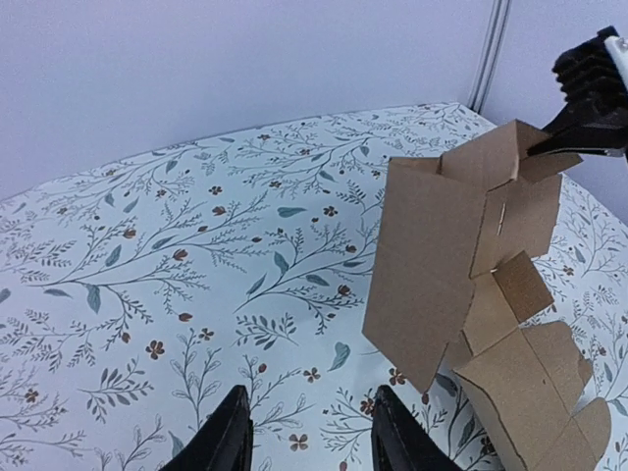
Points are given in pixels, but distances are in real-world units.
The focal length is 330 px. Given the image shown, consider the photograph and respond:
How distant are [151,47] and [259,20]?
15.6 centimetres

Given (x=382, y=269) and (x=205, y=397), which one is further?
(x=205, y=397)

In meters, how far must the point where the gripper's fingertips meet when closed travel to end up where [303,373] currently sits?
0.160

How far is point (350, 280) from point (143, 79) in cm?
37.6

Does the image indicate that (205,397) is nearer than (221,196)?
Yes

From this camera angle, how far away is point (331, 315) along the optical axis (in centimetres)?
28.2

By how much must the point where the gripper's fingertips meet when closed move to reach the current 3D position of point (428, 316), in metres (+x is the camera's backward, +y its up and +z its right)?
(-0.068, 0.008, 0.060)

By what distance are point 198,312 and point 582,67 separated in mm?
309

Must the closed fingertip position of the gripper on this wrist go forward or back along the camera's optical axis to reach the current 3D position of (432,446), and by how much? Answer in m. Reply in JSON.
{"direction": "back", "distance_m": 0.032}

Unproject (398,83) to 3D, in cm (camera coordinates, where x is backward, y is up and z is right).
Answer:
(-59.7, 28.6, 17.1)

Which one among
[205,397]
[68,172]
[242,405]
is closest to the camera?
[242,405]

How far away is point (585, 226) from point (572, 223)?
1.14 inches

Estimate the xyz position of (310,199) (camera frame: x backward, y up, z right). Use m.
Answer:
(-0.395, 0.036, -0.001)

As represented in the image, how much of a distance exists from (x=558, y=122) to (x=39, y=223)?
546 millimetres

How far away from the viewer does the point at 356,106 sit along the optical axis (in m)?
0.589

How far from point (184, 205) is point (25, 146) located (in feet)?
0.905

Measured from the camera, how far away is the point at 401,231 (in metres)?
0.173

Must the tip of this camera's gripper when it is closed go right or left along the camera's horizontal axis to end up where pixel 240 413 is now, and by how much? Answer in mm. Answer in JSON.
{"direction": "left", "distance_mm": 19}

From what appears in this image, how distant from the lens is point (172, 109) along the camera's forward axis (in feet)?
1.434

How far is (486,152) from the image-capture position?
0.161 metres

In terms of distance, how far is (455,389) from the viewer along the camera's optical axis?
0.234 meters

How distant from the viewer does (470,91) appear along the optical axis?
70.1 cm

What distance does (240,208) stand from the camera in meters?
0.376

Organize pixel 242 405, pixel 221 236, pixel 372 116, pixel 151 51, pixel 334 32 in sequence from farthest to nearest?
pixel 372 116, pixel 334 32, pixel 151 51, pixel 221 236, pixel 242 405

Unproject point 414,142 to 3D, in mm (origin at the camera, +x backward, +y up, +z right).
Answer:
(-522, 144, 171)

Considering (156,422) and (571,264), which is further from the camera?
(571,264)

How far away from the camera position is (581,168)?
0.526m
